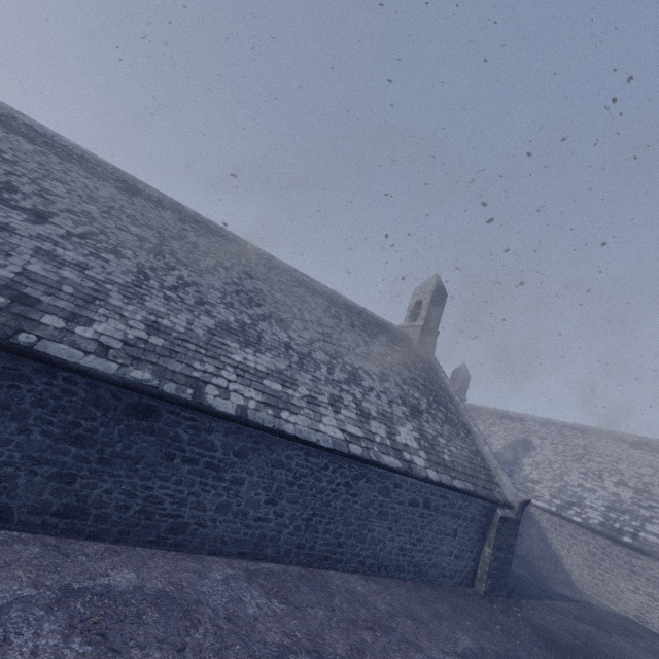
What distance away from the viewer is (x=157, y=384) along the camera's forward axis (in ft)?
21.6

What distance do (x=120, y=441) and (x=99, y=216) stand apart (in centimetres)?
675

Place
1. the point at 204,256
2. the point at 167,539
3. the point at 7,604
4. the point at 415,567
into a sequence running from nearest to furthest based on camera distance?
1. the point at 7,604
2. the point at 167,539
3. the point at 415,567
4. the point at 204,256

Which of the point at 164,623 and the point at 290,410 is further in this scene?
the point at 290,410

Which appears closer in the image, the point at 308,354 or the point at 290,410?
the point at 290,410

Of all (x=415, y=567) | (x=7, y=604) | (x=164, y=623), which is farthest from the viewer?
(x=415, y=567)

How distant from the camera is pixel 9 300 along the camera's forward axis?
602 cm

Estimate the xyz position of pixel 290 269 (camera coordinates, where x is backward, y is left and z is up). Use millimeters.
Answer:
(-15000, 1758, 2742)

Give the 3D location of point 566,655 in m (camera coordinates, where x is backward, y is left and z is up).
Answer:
(-8.61, -6.20, -8.52)

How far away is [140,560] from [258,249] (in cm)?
1135

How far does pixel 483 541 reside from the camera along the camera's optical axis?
11156mm

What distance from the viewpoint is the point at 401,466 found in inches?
370

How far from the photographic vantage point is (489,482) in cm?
1189

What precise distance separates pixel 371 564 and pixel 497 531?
4955 millimetres

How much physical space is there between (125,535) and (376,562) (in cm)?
637

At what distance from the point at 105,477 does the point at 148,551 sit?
66.6 inches

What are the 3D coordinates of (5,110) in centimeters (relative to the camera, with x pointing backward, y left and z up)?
(-1048, 1030, 696)

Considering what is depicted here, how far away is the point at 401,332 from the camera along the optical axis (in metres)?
17.7

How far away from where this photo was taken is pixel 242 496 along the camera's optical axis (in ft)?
24.2

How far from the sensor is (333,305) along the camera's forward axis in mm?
14922

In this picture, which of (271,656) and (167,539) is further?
(167,539)

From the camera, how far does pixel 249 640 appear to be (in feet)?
16.8

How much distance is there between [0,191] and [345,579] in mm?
12630
